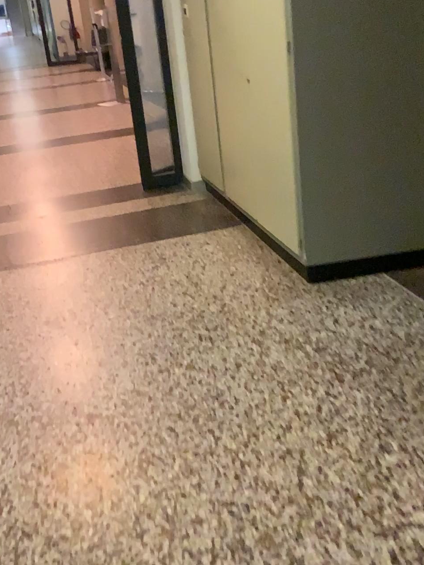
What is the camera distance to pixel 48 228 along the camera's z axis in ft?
15.5

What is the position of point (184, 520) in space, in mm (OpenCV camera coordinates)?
(-81, 690, 2079)

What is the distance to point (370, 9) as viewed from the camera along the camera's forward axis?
3.03 m

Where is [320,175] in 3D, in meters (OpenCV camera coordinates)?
(0.51, -0.50, 3.29)

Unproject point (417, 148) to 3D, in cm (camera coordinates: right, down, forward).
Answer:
(97, -63, 331)

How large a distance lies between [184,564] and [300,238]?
183 cm

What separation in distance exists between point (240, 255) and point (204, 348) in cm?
109

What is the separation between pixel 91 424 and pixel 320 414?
825 millimetres

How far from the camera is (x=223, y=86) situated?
4.13 metres

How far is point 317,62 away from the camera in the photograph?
309cm

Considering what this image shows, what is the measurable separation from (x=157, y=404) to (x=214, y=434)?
0.30m

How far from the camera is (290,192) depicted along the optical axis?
3370mm

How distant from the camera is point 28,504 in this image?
2.22 meters

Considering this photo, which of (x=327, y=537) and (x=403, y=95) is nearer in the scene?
(x=327, y=537)

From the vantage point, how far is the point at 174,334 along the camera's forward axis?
10.4 feet

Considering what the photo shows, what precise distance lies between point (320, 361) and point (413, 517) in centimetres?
91

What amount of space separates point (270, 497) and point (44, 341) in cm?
151

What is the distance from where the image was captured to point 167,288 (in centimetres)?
367

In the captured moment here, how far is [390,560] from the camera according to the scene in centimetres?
186
